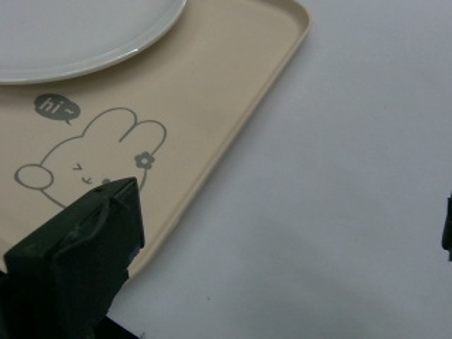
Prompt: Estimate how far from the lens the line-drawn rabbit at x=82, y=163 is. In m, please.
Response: It's roughly 0.178 m from the lens.

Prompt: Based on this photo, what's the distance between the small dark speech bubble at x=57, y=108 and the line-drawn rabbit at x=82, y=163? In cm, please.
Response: About 4.9 cm, straight-line.

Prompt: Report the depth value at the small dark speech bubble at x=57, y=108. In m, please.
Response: The depth is 0.197 m.

